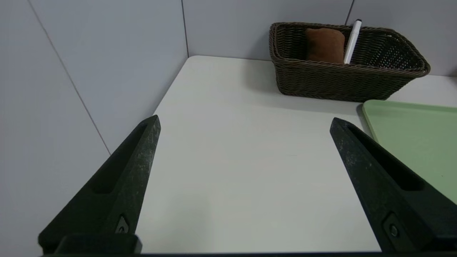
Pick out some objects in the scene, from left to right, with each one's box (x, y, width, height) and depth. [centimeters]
1. brown wicker basket: [269, 22, 161, 80]; 53.8 cm
2. white marker: [344, 19, 18, 45]; 51.8 cm
3. green tray: [362, 100, 95, 104]; 41.8 cm

